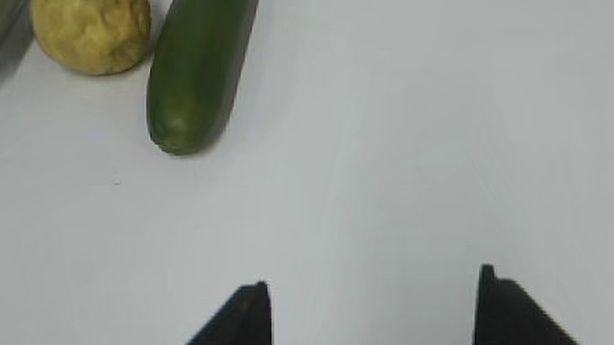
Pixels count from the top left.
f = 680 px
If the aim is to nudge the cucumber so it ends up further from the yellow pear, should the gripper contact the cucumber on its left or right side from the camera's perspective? left
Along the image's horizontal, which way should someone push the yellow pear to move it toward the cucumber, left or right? right
